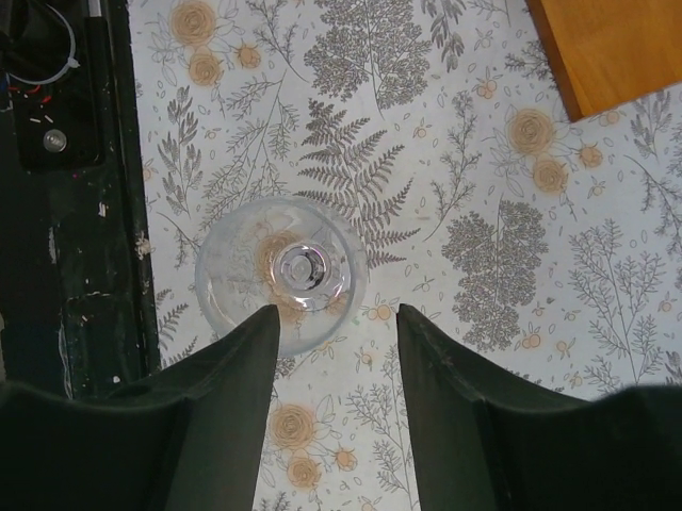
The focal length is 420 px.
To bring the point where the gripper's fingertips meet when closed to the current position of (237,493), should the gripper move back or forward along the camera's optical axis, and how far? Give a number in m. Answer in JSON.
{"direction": "back", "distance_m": 0.059}

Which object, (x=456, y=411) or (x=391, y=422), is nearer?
(x=456, y=411)

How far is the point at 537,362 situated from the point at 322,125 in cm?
27.6

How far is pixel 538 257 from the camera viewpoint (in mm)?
358

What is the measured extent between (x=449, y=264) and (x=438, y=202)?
54 millimetres

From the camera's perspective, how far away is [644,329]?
0.358 m

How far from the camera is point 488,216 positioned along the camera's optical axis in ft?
1.172

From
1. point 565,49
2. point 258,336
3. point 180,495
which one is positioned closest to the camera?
point 180,495

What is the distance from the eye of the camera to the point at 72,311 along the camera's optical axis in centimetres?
36.4

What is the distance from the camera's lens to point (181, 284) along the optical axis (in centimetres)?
36.1

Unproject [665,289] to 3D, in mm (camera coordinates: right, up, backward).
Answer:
(280, -25, -357)

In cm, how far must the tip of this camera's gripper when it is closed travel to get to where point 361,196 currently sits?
22.2

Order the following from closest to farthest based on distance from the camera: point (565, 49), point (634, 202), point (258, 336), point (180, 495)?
1. point (180, 495)
2. point (258, 336)
3. point (565, 49)
4. point (634, 202)

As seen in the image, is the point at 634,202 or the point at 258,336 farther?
the point at 634,202

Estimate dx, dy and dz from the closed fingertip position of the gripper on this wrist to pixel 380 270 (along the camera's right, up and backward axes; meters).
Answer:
(0.035, 0.010, -0.210)

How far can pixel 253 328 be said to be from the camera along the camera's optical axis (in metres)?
0.115

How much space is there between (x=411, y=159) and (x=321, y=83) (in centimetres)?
10.1

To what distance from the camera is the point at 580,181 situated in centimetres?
35.6

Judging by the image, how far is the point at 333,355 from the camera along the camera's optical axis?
36.1cm

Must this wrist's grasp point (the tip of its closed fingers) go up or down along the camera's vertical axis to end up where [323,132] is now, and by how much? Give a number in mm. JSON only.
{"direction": "up", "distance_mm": 128}

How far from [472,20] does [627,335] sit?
30.2 cm

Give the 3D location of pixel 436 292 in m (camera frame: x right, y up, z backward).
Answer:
(0.081, -0.027, -0.359)

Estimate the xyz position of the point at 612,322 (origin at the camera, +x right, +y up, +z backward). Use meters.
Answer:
(0.234, -0.054, -0.358)

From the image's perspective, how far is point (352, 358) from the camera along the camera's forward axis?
0.361 m

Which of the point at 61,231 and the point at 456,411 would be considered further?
the point at 61,231

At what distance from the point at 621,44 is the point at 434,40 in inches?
5.86

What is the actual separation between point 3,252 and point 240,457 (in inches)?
15.22
